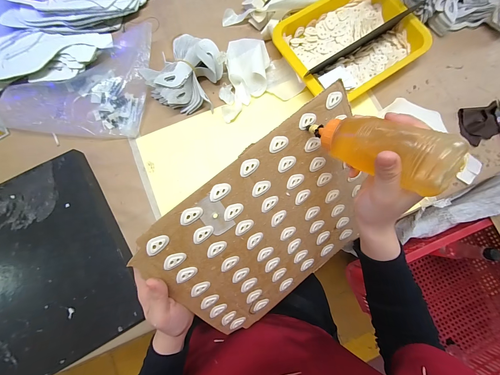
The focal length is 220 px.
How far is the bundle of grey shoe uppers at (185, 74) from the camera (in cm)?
39.1
